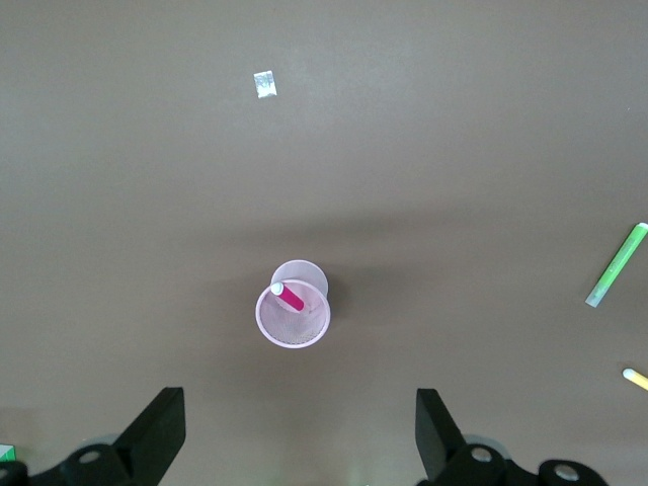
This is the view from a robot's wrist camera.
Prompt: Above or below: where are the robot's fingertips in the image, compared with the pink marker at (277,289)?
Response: below

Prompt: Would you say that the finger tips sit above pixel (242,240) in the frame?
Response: no

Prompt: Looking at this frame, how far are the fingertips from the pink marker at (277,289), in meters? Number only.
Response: 0.292

